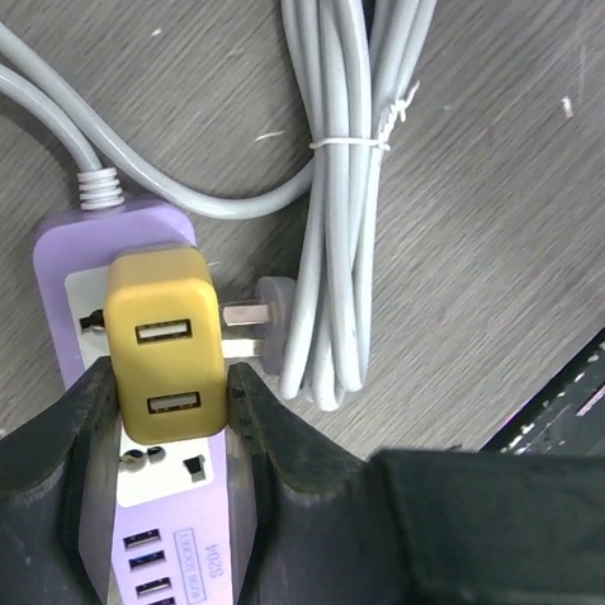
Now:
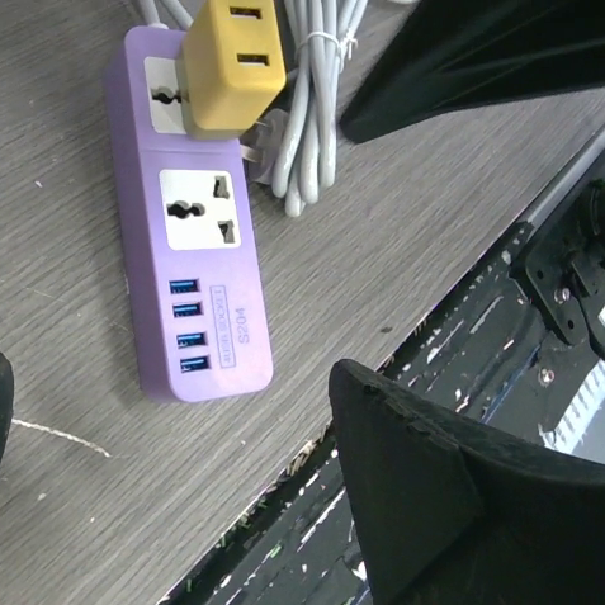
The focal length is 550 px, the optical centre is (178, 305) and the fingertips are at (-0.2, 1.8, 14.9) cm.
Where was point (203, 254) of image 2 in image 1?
[164, 501]
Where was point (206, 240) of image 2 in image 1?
[167, 486]
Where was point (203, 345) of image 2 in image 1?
[168, 589]
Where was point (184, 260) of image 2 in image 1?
[140, 513]
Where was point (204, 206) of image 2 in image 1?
[164, 449]
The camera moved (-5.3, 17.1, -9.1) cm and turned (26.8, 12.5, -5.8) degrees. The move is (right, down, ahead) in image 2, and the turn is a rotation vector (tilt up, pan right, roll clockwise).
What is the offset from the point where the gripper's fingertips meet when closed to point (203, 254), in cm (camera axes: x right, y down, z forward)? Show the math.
In image 1: (164, 501)
Lens distortion: small
With the camera's turn undone = (164, 501) rotated by (-26.8, -12.5, 5.8) degrees = (-36, 891)
Shift in y = 891 − 254 = 637 px
Pixels from centre = 891 − 305 = 586 px
Depth = (focal length × move down − pixels from centre × move ahead) ÷ shift = (550 × 17.1 − 586 × (-9.1)) ÷ 637 = (9405 − (-5332.6)) ÷ 637 = 14737.6 ÷ 637 = 23.1 cm
Right of the camera = (x − centre x) × depth ÷ focal length = (203 − 178) × 23.1 ÷ 550 = 1.1 cm
Down from the camera = (y − centre y) × depth ÷ focal length = (254 − 305) × 23.1 ÷ 550 = -2.1 cm
Offset = (right, down, depth) − fingertips = (1.1, -2.1, 23.1) − (-0.2, 1.8, 14.9) = (1.3, -3.9, 8.2) cm
Between the fingers? no
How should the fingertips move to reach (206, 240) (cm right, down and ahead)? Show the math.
In image 1: (167, 486)
Lens distortion: small
With the camera's turn undone = (167, 486) rotated by (-26.8, -12.5, 5.8) degrees = (-27, 862)
Shift in y = 862 − 240 = 622 px
Pixels from centre = 862 − 305 = 557 px
Depth = (focal length × move down − pixels from centre × move ahead) ÷ shift = (550 × 17.1 − 557 × (-9.1)) ÷ 622 = (9405 − (-5068.7)) ÷ 622 = 14473.7 ÷ 622 = 23.3 cm
Right of the camera = (x − centre x) × depth ÷ focal length = (206 − 178) × 23.3 ÷ 550 = 1.2 cm
Down from the camera = (y − centre y) × depth ÷ focal length = (240 − 305) × 23.3 ÷ 550 = -2.8 cm
Offset = (right, down, depth) − fingertips = (1.2, -2.8, 23.3) − (-0.2, 1.8, 14.9) = (1.4, -4.6, 8.4) cm
Between the fingers? no
